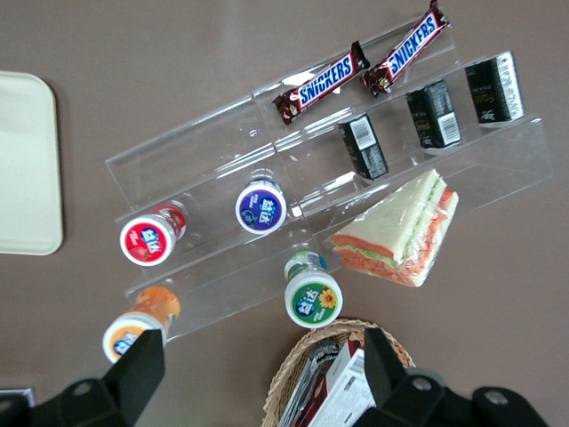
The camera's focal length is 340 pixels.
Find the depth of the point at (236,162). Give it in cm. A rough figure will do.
The camera is 52 centimeters from the point at (236,162).

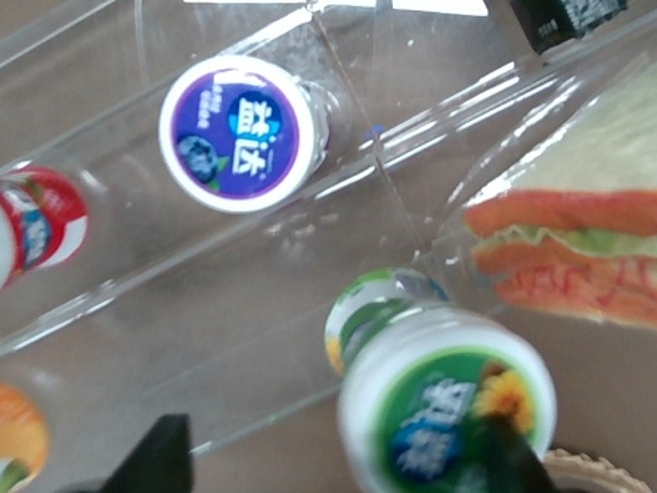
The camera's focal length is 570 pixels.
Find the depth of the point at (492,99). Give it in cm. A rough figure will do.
The camera is 34 centimeters from the point at (492,99).

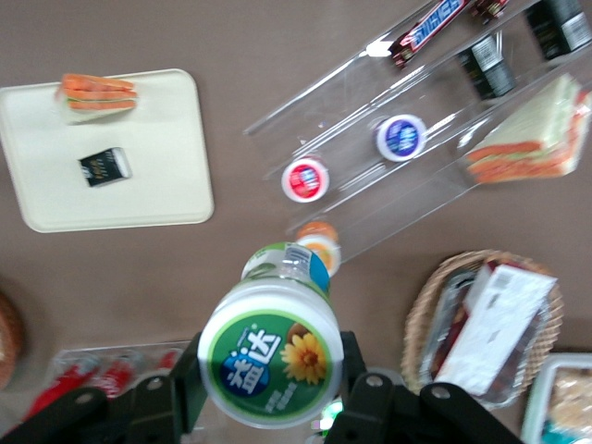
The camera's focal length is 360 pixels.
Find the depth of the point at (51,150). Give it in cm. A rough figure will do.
The camera is 65 centimeters from the point at (51,150).

